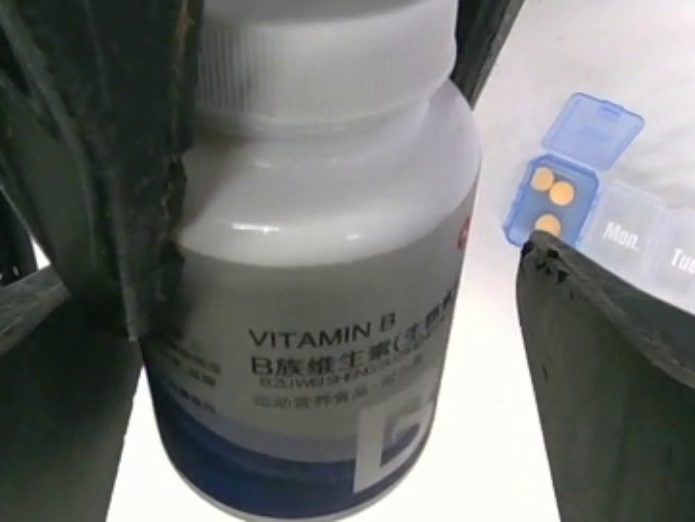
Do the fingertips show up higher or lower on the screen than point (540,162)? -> Lower.
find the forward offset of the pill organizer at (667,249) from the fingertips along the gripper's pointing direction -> 7.9 cm.
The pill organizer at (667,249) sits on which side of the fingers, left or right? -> Right.
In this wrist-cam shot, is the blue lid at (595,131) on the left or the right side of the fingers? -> Right.
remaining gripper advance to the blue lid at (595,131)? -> 10.4 cm.
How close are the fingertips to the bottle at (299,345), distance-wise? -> 6.0 cm.
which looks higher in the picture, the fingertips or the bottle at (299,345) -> The fingertips.
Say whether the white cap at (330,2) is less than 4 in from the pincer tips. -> Yes.
